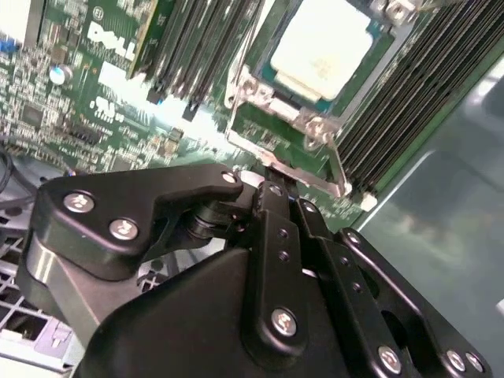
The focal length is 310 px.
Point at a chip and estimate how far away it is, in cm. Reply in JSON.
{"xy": [32, 116], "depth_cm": 18.9}
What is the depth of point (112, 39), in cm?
16.8
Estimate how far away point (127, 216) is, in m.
0.073
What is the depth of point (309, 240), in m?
0.106
